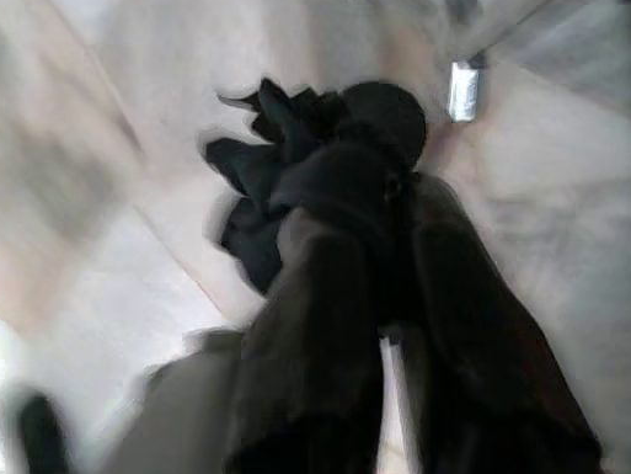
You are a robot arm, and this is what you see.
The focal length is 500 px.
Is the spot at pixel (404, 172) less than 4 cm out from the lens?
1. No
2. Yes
1.
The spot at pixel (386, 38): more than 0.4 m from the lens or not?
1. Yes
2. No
1.
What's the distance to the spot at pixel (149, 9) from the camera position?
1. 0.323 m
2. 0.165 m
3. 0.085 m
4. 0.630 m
4.
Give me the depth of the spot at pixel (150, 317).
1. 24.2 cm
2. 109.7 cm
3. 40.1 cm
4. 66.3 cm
4.
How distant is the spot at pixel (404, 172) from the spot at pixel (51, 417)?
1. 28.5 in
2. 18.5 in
1.
